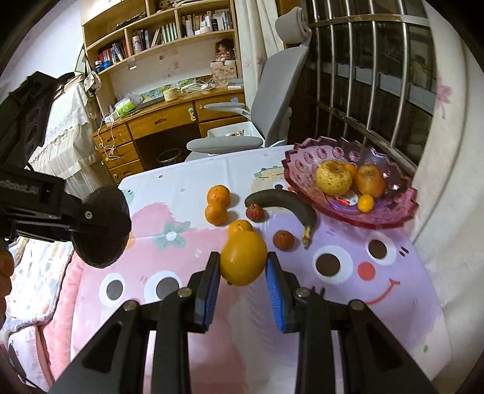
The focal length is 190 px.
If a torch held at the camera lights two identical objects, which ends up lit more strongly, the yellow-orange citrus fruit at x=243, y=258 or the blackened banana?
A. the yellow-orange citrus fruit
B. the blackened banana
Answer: A. the yellow-orange citrus fruit
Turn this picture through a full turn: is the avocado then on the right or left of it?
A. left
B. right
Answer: A. left
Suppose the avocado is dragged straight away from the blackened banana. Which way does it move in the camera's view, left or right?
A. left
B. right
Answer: A. left
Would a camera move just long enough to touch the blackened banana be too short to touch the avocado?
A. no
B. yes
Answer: A. no
